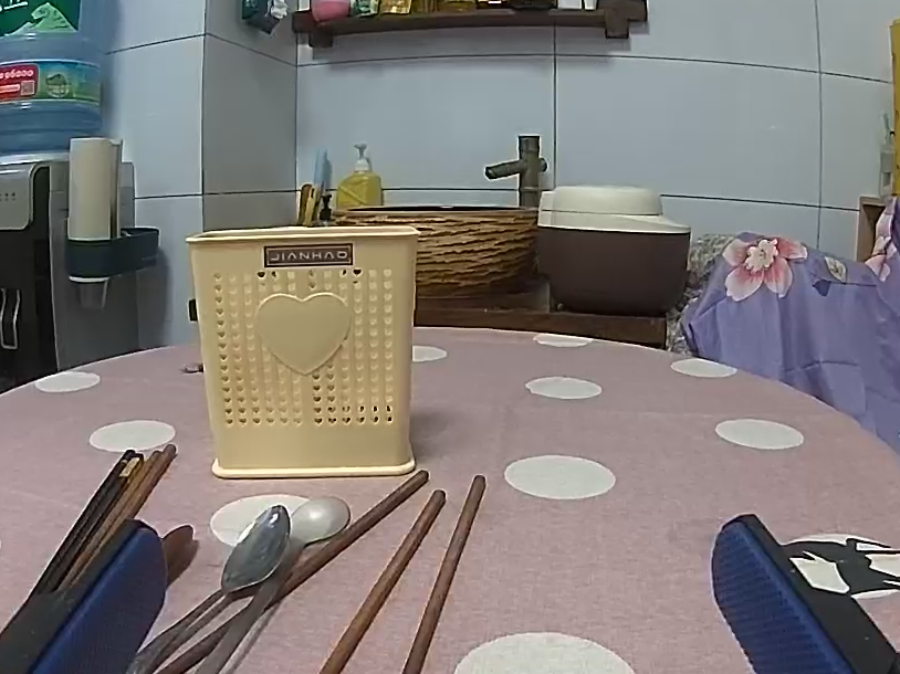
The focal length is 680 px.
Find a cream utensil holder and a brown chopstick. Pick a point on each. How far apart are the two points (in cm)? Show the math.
Cream utensil holder: pixel (303, 316), depth ≈ 40.4 cm
Brown chopstick: pixel (432, 505), depth ≈ 37.9 cm
Difference across the image ≈ 13.3 cm
Depth difference = 40.4 - 37.9 = 2.5 cm
Straight-line distance = √(difference across the image² + depth difference²) = √(13.3² + 2.5²) = 13.5 cm
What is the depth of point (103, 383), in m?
0.622
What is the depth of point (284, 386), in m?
0.414
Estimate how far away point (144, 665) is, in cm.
23.1
